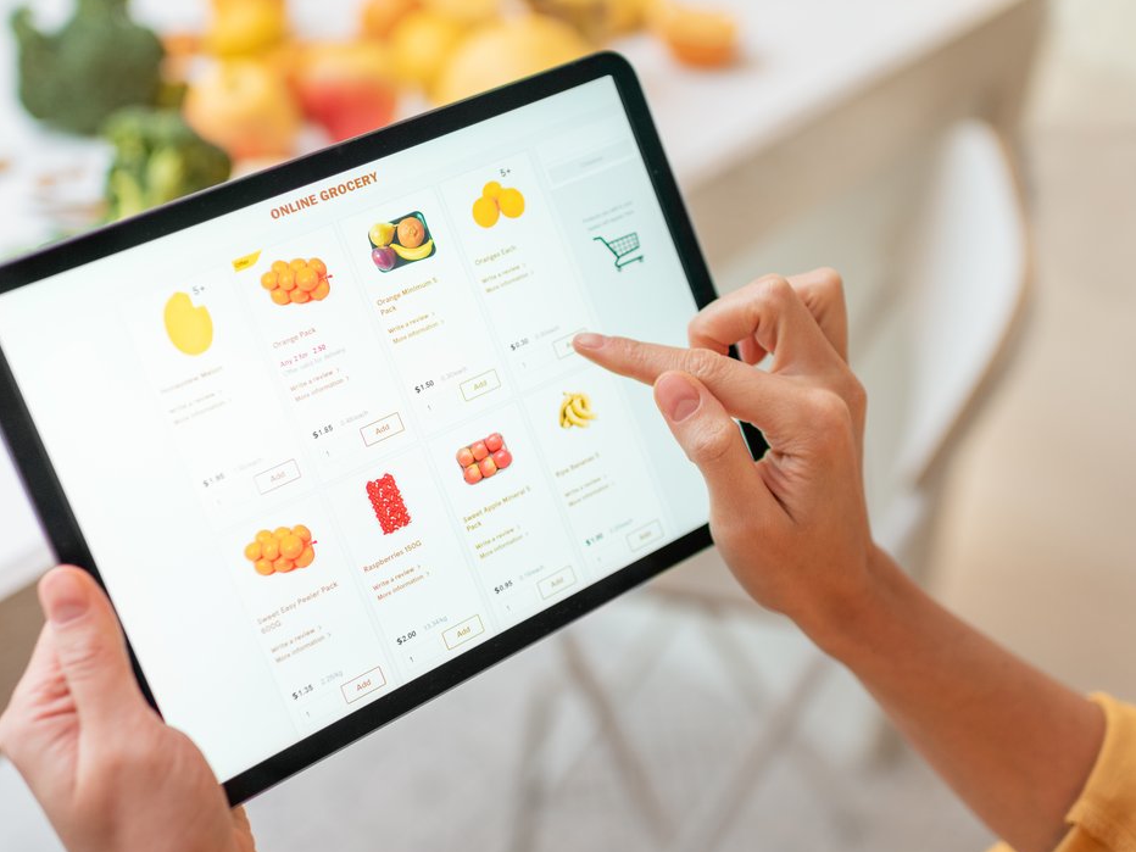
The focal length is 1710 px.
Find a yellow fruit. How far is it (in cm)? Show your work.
Location: (506, 55)
Edges: (433, 88), (574, 29)
Apparent span = √((574 - 433)² + (88 - 29)²) = 153 px
Real span ≈ 10.2 cm
Distance = focal length × real span / apparent span = 1710 × 10.2 / 153 = 114.0 cm
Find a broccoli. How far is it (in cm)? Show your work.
Location: (88, 60)
Edges: (21, 102), (140, 24)
Apparent span = √((140 - 21)² + (102 - 24)²) = 142 px
Real span ≈ 9.7 cm
Distance = focal length × real span / apparent span = 1710 × 9.7 / 142 = 116.8 cm
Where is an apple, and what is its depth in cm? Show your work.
Location: (346, 88)
Edges: (294, 71), (399, 104)
Apparent span = √((399 - 294)² + (104 - 71)²) = 110 px
Real span ≈ 7.4 cm
Distance = focal length × real span / apparent span = 1710 × 7.4 / 110 = 115.0 cm
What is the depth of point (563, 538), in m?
0.83
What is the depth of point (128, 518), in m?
0.76
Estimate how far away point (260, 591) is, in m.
0.78
